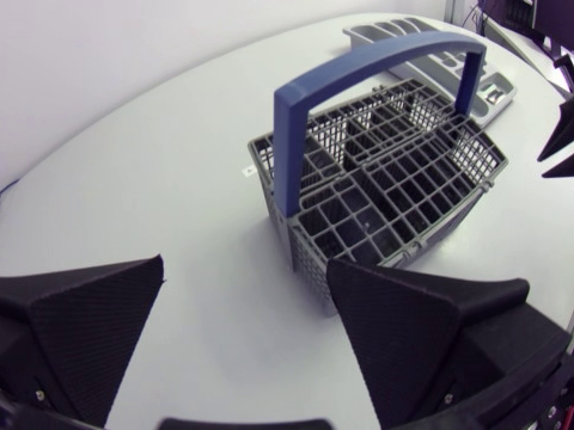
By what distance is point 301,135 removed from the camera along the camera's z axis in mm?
133

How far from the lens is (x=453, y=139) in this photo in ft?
0.720

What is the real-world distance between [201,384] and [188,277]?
0.124m

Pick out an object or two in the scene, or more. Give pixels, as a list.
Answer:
- organizer (495, 97)

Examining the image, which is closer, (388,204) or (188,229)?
(388,204)

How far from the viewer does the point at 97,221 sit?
339 millimetres

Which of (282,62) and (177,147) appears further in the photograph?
(282,62)

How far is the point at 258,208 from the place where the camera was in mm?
335

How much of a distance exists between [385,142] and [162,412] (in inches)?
13.52

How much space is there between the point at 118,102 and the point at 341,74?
0.594 m

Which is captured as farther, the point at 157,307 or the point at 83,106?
the point at 83,106

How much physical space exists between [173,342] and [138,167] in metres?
0.285

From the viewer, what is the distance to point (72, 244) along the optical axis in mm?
321

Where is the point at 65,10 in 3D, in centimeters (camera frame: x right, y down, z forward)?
(-40.5, -39.0, 26.7)

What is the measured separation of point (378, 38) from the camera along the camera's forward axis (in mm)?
503

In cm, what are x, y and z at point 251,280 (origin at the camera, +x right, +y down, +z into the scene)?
(-3.7, 7.1, 28.8)

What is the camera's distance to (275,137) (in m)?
0.144

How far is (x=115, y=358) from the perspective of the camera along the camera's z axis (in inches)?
2.44
